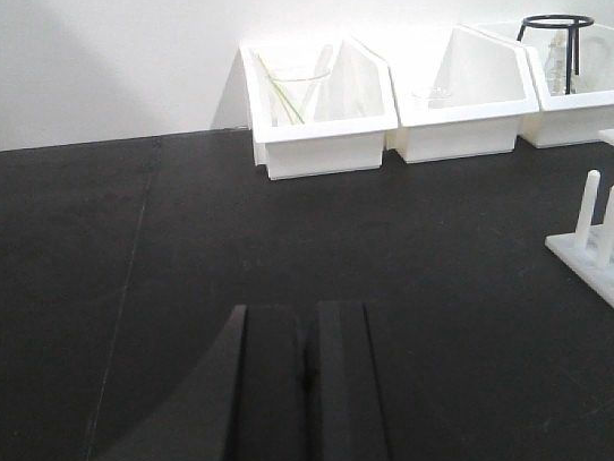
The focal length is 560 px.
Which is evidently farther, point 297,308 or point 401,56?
point 401,56

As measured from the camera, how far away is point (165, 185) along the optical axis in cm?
64.1

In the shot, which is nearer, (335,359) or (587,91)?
(335,359)

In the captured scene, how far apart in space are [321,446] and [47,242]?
0.525 metres

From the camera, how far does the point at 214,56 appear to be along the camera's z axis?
2.495ft

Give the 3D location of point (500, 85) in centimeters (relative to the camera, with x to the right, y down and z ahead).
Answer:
(23.0, -17.3, 66.5)

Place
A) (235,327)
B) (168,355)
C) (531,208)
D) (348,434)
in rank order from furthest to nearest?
(531,208), (168,355), (235,327), (348,434)

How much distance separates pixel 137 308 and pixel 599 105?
0.531 m

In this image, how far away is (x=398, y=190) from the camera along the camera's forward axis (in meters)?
0.590

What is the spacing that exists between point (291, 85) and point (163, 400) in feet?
1.408

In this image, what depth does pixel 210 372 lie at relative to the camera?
90 mm

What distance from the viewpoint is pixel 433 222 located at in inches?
20.70

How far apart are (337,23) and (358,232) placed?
0.381m

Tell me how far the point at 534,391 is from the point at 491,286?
0.107 m

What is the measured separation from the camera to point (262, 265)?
47.7cm

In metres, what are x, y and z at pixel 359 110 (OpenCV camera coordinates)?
(0.065, -0.149, 0.688)

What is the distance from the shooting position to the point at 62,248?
20.67 inches

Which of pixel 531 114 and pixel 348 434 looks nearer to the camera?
pixel 348 434

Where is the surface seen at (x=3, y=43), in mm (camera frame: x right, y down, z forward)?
(-388, -240, 710)

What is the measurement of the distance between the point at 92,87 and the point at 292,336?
2.441 feet

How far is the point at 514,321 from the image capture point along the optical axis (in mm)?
395

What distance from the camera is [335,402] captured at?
0.085 meters

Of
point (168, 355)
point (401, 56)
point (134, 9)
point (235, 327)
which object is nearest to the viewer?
point (235, 327)
